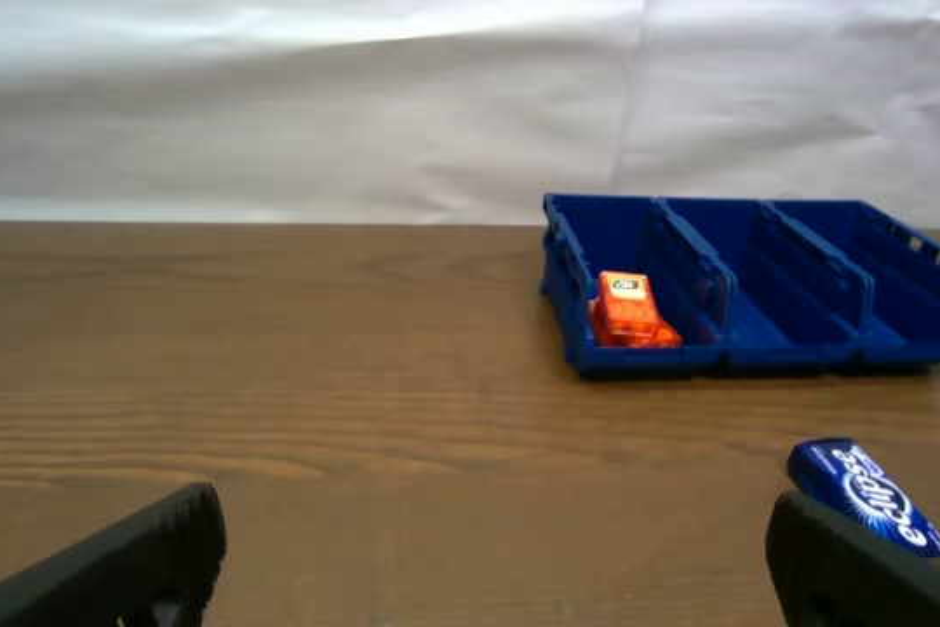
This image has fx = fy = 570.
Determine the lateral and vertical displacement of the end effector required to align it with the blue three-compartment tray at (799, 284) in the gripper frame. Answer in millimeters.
225 millimeters right; 101 millimeters down
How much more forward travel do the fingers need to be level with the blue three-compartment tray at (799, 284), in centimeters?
approx. 34.8 centimeters
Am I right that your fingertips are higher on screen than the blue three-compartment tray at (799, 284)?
no
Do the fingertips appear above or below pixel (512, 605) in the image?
above
